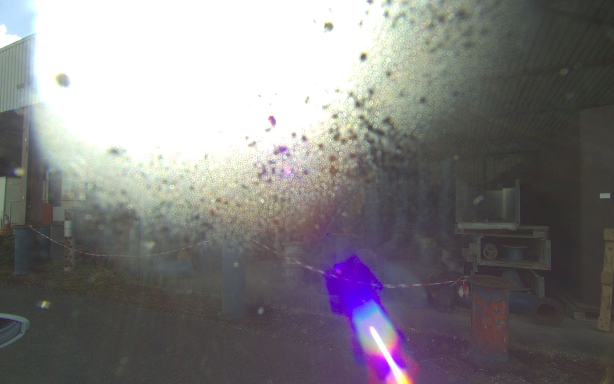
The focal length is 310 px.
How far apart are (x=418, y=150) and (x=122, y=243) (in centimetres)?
1387

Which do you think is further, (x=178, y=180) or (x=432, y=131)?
(x=432, y=131)

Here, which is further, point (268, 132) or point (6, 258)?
point (268, 132)

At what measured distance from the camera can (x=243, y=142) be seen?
54.3 ft

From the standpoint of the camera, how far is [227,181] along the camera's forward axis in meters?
16.5

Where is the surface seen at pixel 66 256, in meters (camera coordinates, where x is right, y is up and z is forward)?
(-5.38, -1.25, 7.01)

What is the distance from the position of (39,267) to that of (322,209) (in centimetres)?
1467

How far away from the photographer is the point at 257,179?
2224 cm

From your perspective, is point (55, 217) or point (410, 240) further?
point (55, 217)

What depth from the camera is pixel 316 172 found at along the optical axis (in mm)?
20280

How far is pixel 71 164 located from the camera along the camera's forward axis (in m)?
10.8

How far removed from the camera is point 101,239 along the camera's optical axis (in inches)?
313

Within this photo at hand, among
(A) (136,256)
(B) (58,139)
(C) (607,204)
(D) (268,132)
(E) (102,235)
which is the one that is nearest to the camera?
(C) (607,204)

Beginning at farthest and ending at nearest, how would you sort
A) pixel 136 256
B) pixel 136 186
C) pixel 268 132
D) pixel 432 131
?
pixel 268 132 → pixel 432 131 → pixel 136 186 → pixel 136 256

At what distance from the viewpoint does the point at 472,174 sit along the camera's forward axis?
16.4 meters

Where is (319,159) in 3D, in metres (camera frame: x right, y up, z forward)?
(0.75, 2.21, 18.96)

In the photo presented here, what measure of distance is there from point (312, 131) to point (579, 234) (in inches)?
431

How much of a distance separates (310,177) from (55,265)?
14.8 m

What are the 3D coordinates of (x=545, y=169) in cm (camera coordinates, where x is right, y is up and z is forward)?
(468, 53, 616)

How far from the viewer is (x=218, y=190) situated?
15786 millimetres

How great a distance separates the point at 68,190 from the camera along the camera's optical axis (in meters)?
10.7

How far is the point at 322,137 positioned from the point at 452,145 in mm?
6222

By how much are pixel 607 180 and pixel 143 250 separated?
7.71 m
